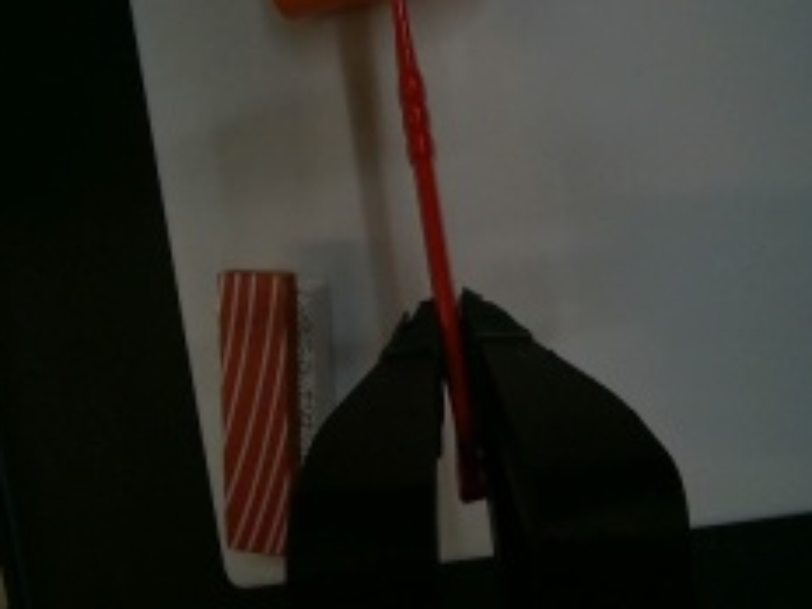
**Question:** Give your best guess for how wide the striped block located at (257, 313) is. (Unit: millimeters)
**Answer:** About 24 mm.

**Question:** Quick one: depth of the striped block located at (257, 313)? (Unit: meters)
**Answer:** Estimated at 0.183 m.

